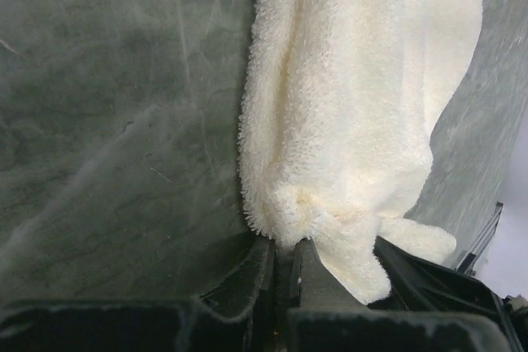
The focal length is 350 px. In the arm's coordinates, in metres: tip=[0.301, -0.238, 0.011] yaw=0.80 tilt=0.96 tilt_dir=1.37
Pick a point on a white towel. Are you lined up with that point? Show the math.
White towel: pixel (361, 61)
Spot straight below the gripper: (272, 230)
Error right in the picture ≈ 0.029 m
Error up in the picture ≈ 0.070 m
Picture right, in the arm's axes = (cos(yaw), sin(yaw)) = (cos(0.80), sin(0.80)) = (0.697, 0.717)
Picture up, in the arm's axes = (-sin(yaw), cos(yaw)) = (-0.717, 0.697)
Move = error right × picture right + error up × picture up = 0.029 × (0.697, 0.717) + 0.070 × (-0.717, 0.697) = (-0.030, 0.070) m
Target = tip + move = (0.301, -0.238) + (-0.030, 0.070) = (0.271, -0.168) m
Length of the move = √((-0.030)² + 0.070²) = 0.076 m
Lined up (within 0.02 m)? 0.076 ≥ 0.02, so no
